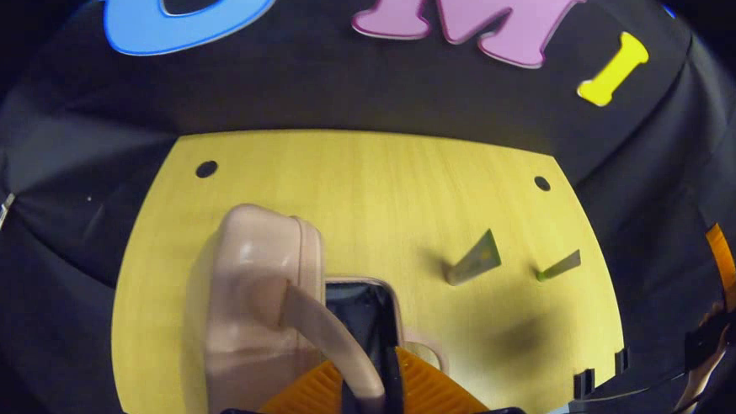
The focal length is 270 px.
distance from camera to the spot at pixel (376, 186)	0.544m.
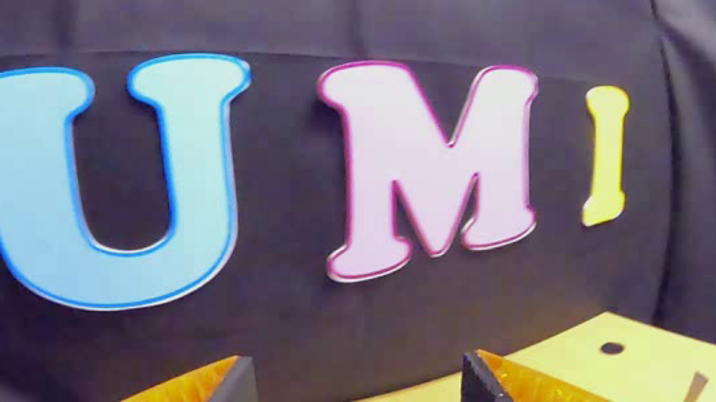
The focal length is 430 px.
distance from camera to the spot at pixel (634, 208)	0.763m.
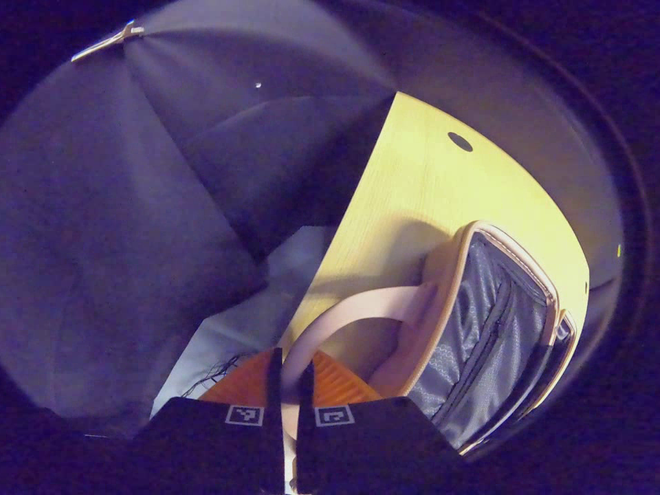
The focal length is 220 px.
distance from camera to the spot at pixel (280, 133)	0.354m.
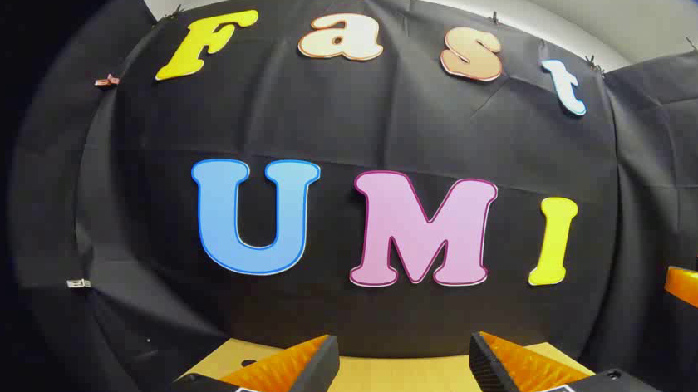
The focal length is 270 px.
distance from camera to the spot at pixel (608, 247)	0.560m.
